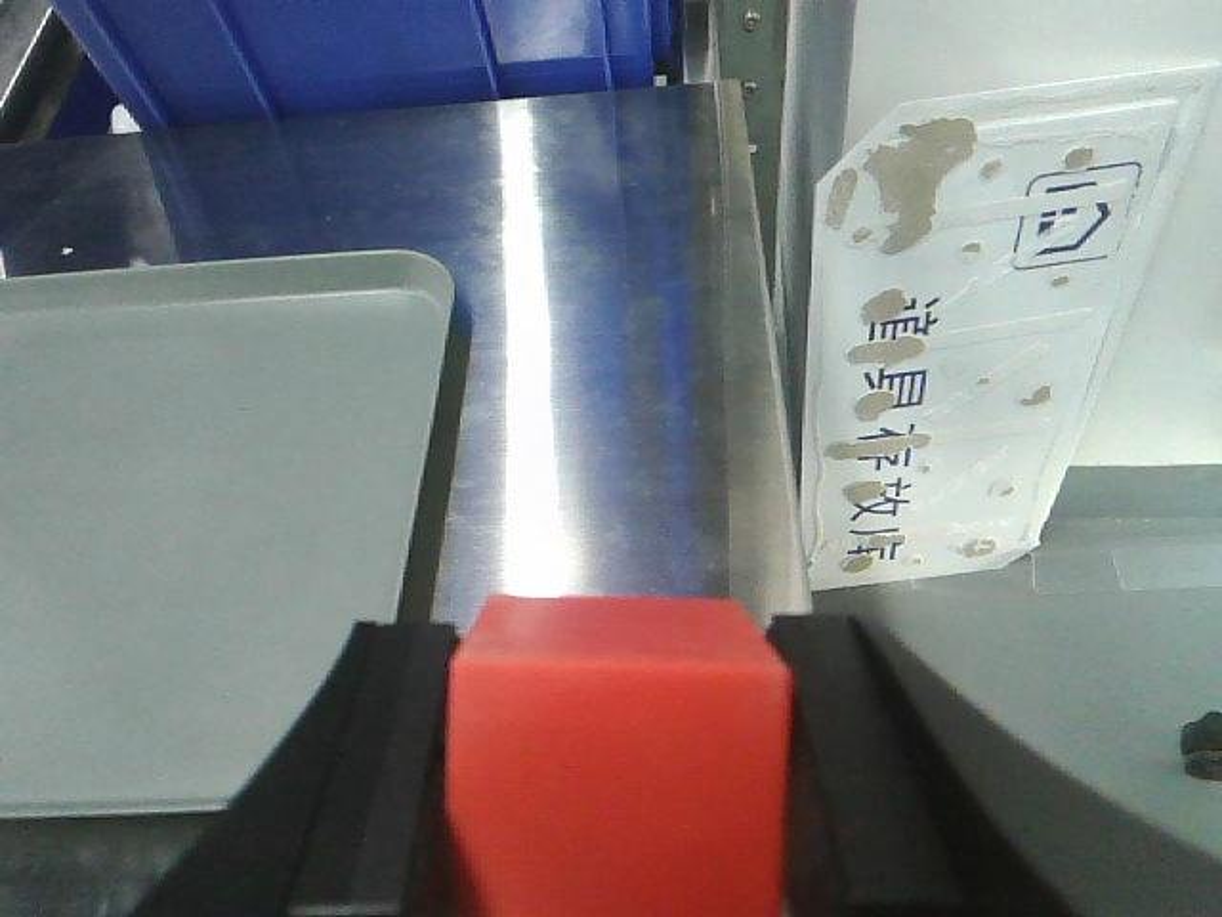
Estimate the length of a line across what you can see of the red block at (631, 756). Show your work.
True size ≈ 3.3 cm
Opposite edges: (447, 756), (785, 756)
Apparent size = 785 - 447 = 338 px
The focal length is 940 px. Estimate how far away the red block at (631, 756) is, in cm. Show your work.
Distance = focal length × true size / apparent size = 940 × 3.3 / 338 = 9.2 cm
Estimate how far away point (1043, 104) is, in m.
0.736
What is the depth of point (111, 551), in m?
0.347
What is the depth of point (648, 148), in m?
0.487
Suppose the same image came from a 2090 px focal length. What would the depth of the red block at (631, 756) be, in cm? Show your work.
Distance = focal length × true size / apparent size = 2090 × 3.3 / 338 = 20.4 cm
